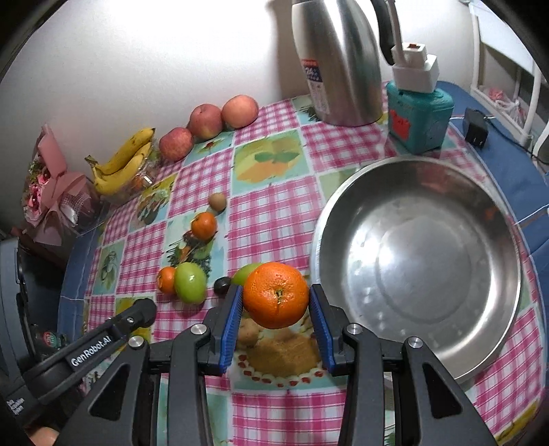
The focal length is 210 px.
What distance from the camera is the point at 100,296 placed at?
0.309 metres

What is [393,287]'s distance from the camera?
17.2 cm

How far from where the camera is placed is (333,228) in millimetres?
195

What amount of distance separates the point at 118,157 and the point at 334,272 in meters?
0.508

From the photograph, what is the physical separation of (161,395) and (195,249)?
0.693ft

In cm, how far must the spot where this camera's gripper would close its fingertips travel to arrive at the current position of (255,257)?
11.0

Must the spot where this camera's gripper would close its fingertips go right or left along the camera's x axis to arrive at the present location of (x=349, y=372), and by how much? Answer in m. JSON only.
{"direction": "right", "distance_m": 0.025}

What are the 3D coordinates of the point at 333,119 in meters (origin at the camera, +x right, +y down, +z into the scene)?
(0.095, -0.187, 0.292)

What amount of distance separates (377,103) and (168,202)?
1.293ft

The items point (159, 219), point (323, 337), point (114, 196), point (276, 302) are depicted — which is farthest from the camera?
point (114, 196)

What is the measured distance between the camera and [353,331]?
7.1cm

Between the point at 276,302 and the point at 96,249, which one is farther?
the point at 96,249

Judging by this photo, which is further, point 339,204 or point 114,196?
point 114,196

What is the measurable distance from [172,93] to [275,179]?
1.089ft

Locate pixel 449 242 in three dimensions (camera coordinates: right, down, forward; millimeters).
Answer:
(187, 7, 166)

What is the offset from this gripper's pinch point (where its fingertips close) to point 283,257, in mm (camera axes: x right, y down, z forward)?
(10, -13, 95)

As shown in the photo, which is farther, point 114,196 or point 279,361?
point 114,196

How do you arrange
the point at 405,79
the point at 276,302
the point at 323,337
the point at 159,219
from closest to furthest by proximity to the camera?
the point at 323,337 < the point at 276,302 < the point at 405,79 < the point at 159,219

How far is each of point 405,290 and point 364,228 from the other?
7.8 cm

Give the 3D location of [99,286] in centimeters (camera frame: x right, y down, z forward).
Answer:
(-36.9, 10.7, 32.3)

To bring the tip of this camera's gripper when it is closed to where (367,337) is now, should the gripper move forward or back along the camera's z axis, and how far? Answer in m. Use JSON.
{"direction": "back", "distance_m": 0.062}

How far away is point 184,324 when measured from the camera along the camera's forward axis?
22.6 centimetres

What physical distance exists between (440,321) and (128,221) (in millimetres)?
532

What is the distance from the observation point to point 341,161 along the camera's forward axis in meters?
0.258

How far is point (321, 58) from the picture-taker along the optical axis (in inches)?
8.02

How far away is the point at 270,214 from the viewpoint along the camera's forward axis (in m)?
0.256

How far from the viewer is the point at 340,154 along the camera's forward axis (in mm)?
264
